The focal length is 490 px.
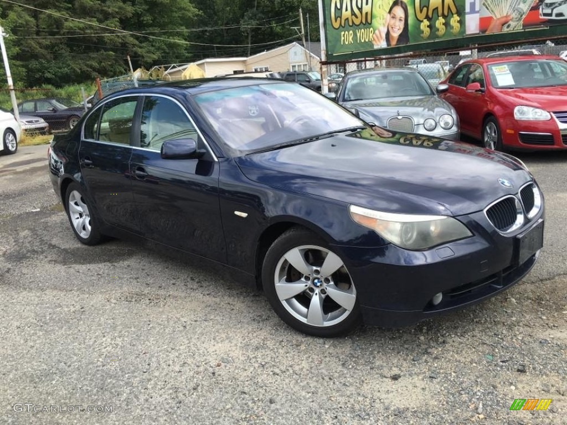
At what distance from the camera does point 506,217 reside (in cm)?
282

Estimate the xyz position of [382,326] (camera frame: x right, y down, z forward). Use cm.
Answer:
(54, 63, 269)

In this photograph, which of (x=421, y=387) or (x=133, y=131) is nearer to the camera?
(x=421, y=387)

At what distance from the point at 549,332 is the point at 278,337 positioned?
1600 mm

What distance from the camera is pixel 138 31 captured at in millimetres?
50500

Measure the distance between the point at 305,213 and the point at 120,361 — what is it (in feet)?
4.69

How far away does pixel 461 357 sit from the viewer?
2.70 meters

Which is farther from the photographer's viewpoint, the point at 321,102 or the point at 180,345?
the point at 321,102

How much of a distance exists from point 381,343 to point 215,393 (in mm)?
1002

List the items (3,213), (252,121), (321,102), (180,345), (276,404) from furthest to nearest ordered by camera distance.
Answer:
(3,213), (321,102), (252,121), (180,345), (276,404)

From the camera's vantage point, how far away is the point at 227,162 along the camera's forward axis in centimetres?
328

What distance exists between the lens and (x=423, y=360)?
8.89 ft

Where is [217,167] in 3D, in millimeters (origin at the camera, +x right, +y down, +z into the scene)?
(-442, -304, 3303)

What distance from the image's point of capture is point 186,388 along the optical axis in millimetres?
2643

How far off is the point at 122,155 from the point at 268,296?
6.21ft

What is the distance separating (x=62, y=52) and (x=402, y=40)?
126ft

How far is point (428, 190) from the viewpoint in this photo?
2693 millimetres

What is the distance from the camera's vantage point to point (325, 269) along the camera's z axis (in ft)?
9.21

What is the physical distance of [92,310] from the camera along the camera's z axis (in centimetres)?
365

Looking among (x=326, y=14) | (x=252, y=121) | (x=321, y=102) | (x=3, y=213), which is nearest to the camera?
(x=252, y=121)

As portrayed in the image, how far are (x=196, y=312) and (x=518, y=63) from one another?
6.80 meters

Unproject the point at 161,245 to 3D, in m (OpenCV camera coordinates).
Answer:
(-0.97, 0.26, 3.92)

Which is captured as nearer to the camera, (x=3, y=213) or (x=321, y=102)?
(x=321, y=102)
